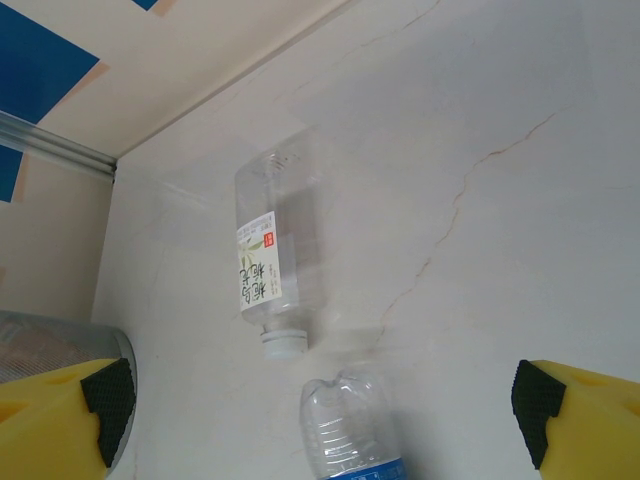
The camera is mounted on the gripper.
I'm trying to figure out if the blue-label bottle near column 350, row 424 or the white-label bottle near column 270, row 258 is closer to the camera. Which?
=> the blue-label bottle
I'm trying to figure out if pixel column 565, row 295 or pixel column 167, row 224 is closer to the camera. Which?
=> pixel column 565, row 295
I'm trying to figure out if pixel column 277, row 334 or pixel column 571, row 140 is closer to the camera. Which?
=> pixel column 571, row 140
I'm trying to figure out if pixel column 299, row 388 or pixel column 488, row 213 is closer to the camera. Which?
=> pixel column 488, row 213
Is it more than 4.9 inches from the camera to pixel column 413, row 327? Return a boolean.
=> true
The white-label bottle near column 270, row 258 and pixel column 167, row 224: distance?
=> roughly 11.5 inches
